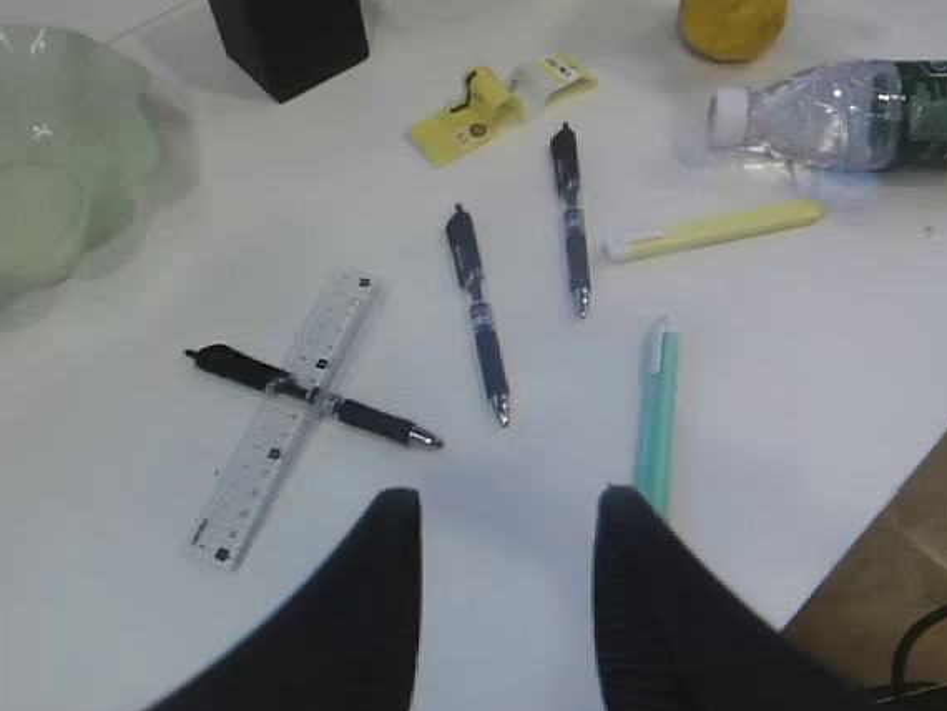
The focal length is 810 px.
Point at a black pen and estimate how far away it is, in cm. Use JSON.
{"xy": [216, 359], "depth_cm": 42.3}
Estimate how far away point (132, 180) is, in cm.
46.7
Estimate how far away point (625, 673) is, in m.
0.10
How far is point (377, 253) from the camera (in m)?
0.47
